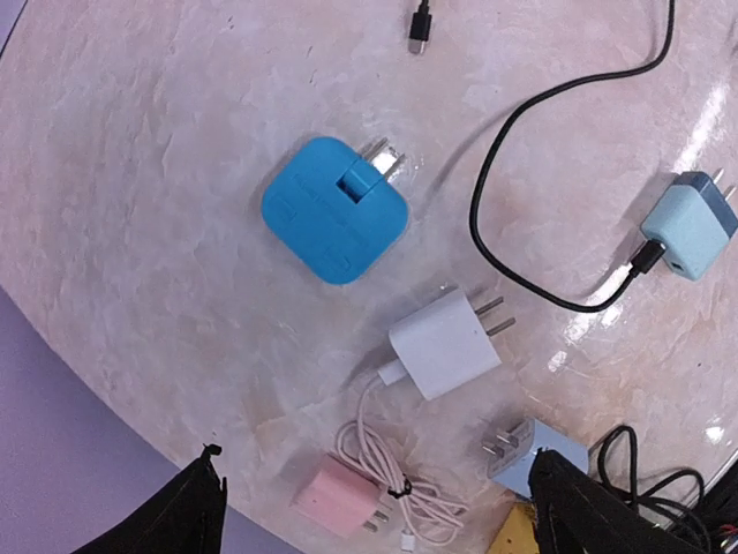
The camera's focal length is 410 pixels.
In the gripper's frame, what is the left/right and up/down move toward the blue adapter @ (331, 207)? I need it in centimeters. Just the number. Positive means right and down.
[-1.9, -3.2]
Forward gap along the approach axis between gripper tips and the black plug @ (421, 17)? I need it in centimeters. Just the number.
15.5
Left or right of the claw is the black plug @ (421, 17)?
right
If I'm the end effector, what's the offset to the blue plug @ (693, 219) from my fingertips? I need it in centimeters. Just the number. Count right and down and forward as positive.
[16.1, -4.4, 9.1]
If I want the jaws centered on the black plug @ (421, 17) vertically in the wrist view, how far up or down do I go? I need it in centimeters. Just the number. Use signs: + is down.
-12.8
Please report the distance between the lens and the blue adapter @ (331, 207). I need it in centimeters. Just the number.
19.6
